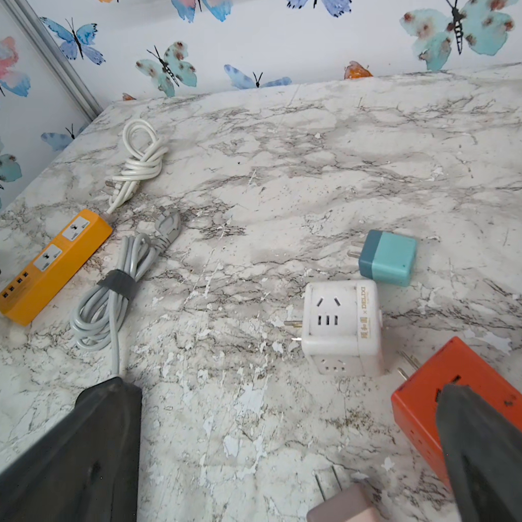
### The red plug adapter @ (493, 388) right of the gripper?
yes

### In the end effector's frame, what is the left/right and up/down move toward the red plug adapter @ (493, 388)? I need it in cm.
In the tool frame, pointing the fingers straight at the red plug adapter @ (493, 388) calls for a shift of 12.9 centimeters right and 8.6 centimeters down.

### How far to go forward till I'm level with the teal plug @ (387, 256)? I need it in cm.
Still 20.6 centimeters.

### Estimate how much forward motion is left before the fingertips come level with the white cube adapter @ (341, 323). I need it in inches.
5.2 inches in the pointing direction.

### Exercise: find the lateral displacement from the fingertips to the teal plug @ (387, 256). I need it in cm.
10.5 centimeters right, more or less.

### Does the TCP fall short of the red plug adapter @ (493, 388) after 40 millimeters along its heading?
yes

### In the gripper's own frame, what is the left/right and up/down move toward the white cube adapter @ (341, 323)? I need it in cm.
The gripper should go 5.1 centimeters right and 9.4 centimeters down.

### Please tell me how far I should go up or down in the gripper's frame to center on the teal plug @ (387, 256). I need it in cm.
For the arm to point straight at the teal plug @ (387, 256), its up/down shift in the gripper's frame is 8.5 centimeters down.

